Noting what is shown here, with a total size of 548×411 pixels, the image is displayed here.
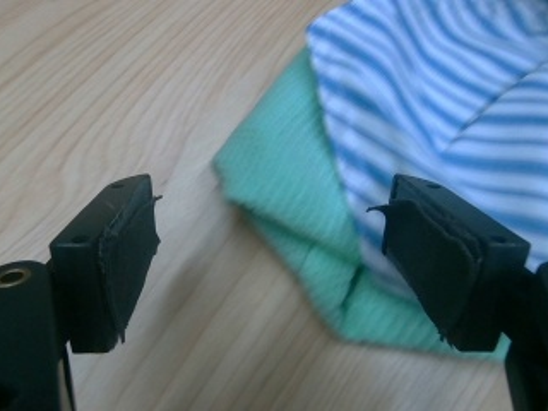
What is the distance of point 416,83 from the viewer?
0.124m

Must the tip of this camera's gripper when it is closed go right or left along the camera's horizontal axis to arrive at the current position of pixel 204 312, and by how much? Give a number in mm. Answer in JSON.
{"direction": "left", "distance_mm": 22}

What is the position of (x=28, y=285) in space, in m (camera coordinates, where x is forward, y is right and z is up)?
(0.064, -0.045, -0.015)

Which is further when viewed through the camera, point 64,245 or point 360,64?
point 360,64

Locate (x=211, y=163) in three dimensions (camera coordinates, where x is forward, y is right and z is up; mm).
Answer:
(134, -23, 15)

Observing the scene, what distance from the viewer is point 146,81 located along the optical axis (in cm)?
14.8

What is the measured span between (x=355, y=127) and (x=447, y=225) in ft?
0.139

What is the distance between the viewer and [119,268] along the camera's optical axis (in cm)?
7.7

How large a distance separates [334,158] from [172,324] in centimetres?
6.8

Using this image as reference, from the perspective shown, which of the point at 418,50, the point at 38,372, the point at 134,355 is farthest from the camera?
the point at 418,50

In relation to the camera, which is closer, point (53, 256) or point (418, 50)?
point (53, 256)

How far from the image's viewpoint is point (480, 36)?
144 millimetres

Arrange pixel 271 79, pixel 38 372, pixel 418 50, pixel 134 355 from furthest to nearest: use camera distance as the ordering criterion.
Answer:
pixel 271 79 → pixel 418 50 → pixel 134 355 → pixel 38 372

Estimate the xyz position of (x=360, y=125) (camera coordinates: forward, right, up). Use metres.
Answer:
(0.107, 0.024, 0.022)

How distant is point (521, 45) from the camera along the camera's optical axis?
0.466 ft

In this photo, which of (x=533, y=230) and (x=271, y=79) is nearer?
(x=533, y=230)

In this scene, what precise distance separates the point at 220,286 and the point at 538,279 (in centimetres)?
8.1

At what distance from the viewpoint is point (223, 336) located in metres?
0.110

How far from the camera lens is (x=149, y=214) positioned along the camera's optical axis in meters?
0.098

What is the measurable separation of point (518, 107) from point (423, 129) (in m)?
0.030

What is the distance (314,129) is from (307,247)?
3.5 cm

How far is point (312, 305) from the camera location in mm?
117

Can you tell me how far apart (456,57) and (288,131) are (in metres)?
0.073

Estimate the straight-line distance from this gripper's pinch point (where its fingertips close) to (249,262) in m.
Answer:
0.021

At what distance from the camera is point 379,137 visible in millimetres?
106

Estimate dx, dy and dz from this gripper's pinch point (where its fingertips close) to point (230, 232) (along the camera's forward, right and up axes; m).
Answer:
(0.012, -0.016, -0.007)

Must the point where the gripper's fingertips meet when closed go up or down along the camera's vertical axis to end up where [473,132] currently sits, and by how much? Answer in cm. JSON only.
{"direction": "up", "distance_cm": 2.4}
